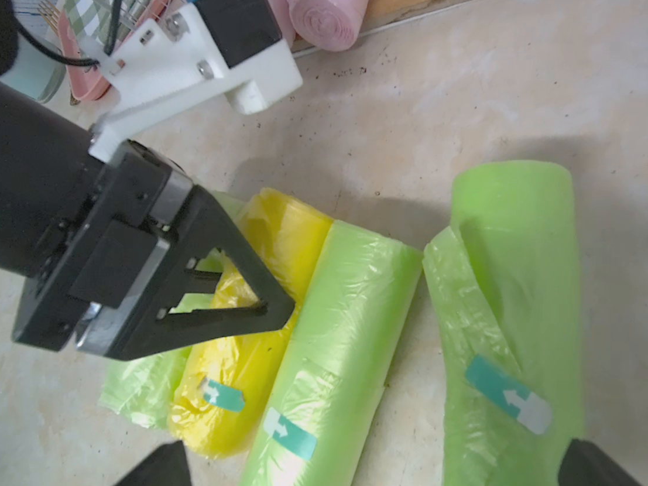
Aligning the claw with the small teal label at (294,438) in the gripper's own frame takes 4 cm to the left and 6 cm down.
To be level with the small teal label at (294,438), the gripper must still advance 5 cm.
